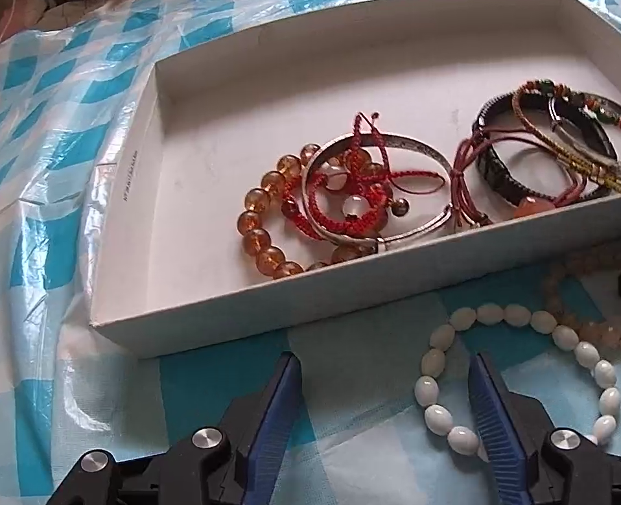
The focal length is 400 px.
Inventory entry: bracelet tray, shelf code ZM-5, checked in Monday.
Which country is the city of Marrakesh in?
Marrakesh is in Morocco.

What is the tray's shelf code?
ZM-5

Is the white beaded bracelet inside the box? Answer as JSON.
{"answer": "no"}

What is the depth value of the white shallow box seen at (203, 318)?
5.1in

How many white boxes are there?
Just one

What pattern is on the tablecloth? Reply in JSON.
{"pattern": "checkered"}

